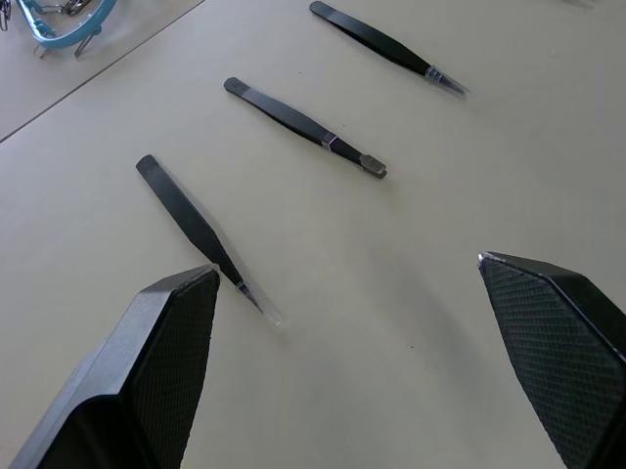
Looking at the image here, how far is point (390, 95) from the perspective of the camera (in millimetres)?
201

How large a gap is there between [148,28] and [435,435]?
30.8cm

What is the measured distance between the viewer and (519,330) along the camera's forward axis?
0.08 metres

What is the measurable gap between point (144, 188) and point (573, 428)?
21.3 cm

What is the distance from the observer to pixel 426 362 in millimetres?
140

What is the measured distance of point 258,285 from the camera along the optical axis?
173mm

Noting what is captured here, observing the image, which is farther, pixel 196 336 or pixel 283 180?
pixel 283 180

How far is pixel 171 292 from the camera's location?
0.07m

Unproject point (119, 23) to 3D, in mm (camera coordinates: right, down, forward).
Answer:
(-147, -159, 289)

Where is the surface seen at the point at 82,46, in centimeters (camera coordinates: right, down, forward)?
(-17.5, -14.1, 28.7)

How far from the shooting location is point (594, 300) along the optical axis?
0.219ft

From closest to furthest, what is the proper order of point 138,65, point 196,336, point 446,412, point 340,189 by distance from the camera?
point 196,336 → point 446,412 → point 340,189 → point 138,65

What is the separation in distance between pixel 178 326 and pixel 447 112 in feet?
0.54

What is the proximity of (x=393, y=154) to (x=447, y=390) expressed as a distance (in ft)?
0.35

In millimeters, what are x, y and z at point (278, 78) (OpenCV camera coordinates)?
(-21, -91, 228)

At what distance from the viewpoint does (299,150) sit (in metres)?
0.20

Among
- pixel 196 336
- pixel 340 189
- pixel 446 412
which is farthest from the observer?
pixel 340 189

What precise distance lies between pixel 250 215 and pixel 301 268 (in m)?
0.04

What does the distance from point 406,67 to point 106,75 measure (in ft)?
0.69

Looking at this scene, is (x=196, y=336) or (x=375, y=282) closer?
(x=196, y=336)

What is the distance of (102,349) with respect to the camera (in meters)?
0.06

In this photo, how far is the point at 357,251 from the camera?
169 mm

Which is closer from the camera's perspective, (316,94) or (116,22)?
(316,94)
